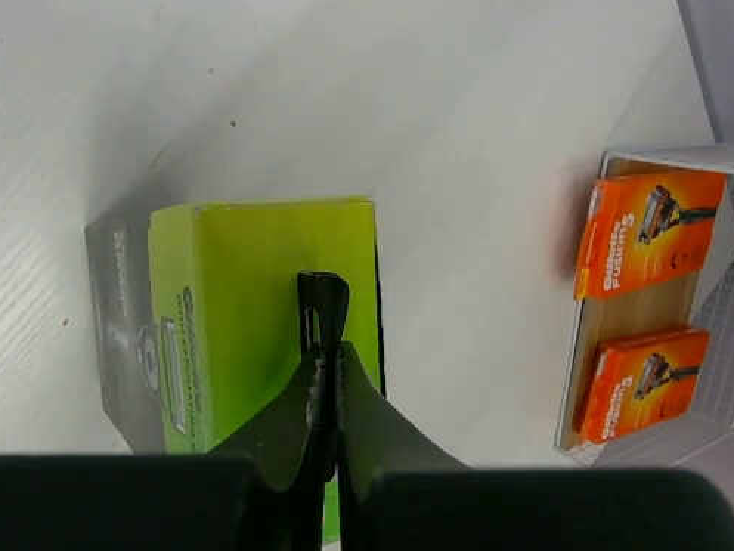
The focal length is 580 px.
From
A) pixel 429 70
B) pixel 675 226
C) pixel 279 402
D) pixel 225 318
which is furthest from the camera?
pixel 675 226

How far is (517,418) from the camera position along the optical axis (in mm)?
549

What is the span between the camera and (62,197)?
0.27m

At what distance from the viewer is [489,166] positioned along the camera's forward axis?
17.09 inches

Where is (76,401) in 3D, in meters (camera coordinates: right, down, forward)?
(-0.158, 0.068, 0.304)

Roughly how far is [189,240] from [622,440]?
0.65 m

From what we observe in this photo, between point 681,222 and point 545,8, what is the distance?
0.25 metres

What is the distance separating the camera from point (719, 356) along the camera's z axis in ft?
2.23

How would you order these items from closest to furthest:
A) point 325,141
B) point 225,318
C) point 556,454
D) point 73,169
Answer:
1. point 225,318
2. point 73,169
3. point 325,141
4. point 556,454

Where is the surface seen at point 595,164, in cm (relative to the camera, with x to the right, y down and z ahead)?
(19.5, -9.5, 50.7)

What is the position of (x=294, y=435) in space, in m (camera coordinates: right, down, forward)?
(-0.011, 0.024, 0.086)

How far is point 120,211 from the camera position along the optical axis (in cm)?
29.1

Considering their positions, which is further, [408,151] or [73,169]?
[408,151]

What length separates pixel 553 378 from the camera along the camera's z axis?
1.852 ft

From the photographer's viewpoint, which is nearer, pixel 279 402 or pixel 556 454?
pixel 279 402

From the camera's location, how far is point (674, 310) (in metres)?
0.63

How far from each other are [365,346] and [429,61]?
27.0cm

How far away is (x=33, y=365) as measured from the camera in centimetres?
28.7

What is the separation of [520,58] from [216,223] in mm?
349

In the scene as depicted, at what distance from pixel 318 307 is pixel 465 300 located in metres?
0.33

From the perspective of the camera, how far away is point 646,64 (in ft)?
1.67

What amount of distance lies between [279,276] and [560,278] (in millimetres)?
425

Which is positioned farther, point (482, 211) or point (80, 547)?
point (482, 211)
